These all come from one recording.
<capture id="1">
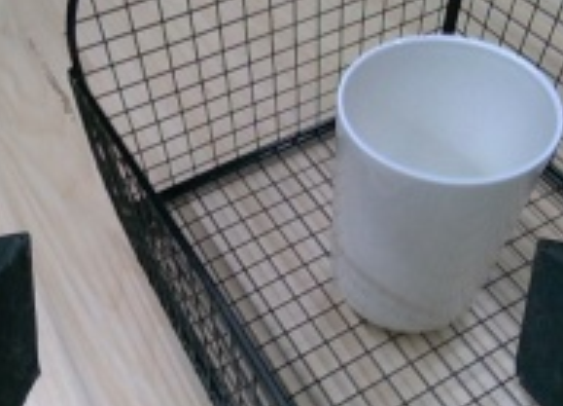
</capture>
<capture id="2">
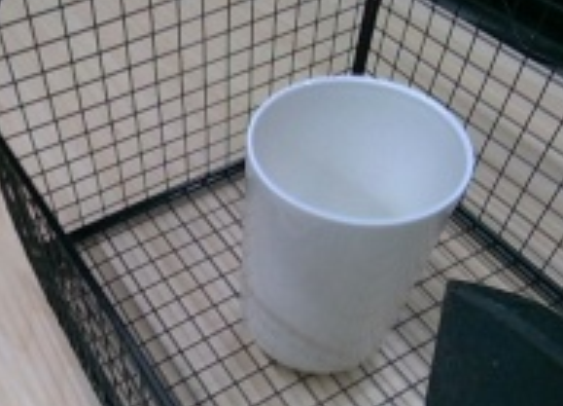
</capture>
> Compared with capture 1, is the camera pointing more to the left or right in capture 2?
right
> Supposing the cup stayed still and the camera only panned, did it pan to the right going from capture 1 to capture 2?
yes
